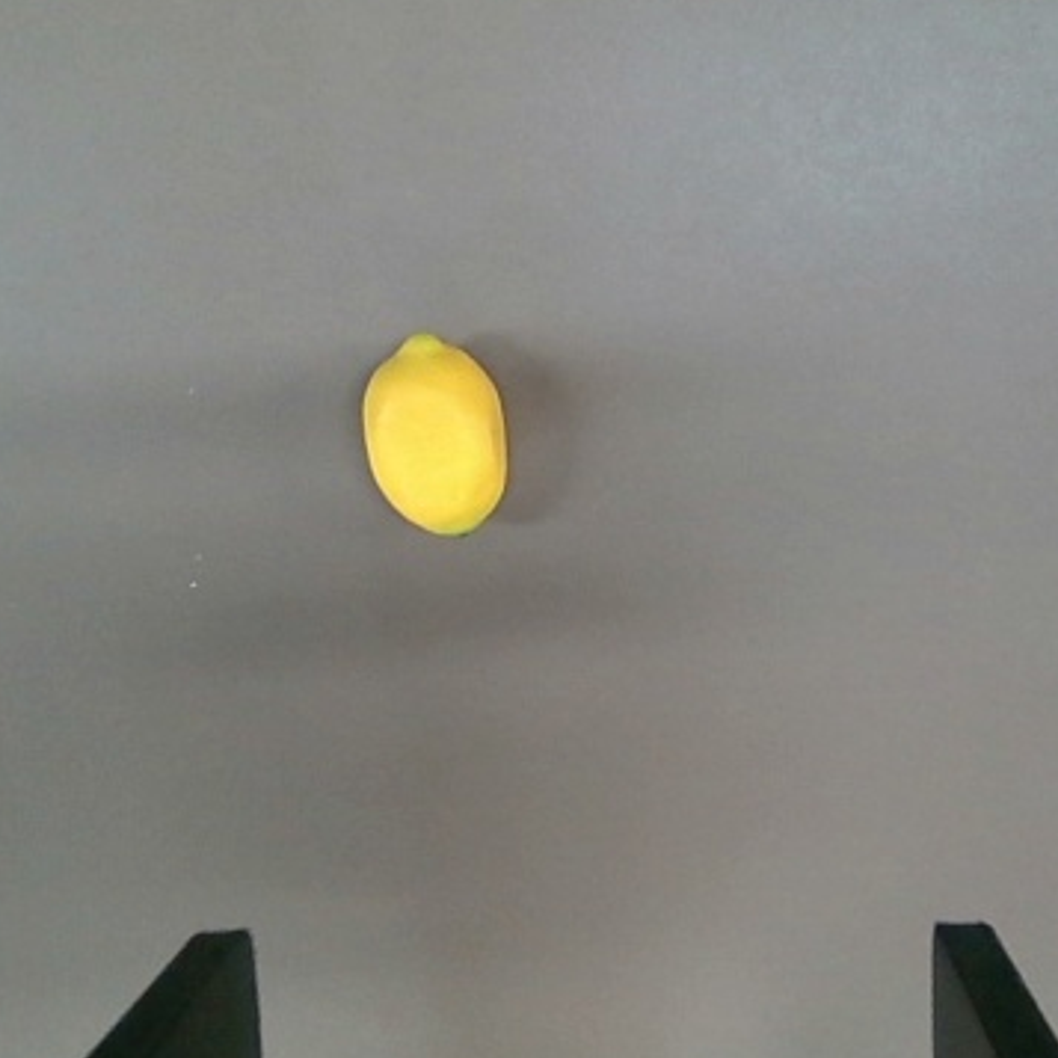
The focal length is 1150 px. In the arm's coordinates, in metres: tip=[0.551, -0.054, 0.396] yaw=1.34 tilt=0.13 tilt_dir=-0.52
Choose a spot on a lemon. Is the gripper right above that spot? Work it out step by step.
Lemon: at (431, 407)
Where the gripper would land: (670, 457)
Gap right in the picture ≈ -0.100 m
Gap up in the picture ≈ 0.033 m
Picture right, in the arm's axes = (cos(yaw), sin(yaw)) = (cos(1.34), sin(1.34)) = (0.229, 0.973)
Picture up, in the arm's axes = (-sin(yaw), cos(yaw)) = (-0.973, 0.229)
Move = gap right × picture right + gap up × picture up = -0.100 × (0.229, 0.973) + 0.033 × (-0.973, 0.229) = (-0.055, -0.090) m
Target = tip + move = (0.551, -0.054) + (-0.055, -0.090) = (0.496, -0.144) m
Distance to move = √((-0.055)² + (-0.090)²) = 0.105 m
Lined up (within 0.02 m)? 0.105 ≥ 0.02, so no
